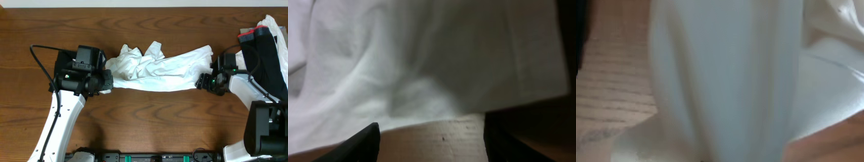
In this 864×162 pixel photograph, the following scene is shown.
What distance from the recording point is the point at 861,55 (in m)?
0.286

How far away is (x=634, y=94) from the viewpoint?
0.878 feet

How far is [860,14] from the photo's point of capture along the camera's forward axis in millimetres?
275

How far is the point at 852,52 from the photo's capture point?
0.285 m

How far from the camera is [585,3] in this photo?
0.755 feet

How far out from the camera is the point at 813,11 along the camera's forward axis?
275 millimetres

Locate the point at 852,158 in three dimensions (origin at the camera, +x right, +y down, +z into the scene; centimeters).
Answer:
(11.9, 6.9, 30.2)

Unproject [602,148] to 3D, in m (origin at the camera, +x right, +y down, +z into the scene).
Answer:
(-0.093, 0.052, 0.274)

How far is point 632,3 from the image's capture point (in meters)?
0.253

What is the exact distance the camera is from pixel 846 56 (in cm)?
28.5

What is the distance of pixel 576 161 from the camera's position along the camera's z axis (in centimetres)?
27.4
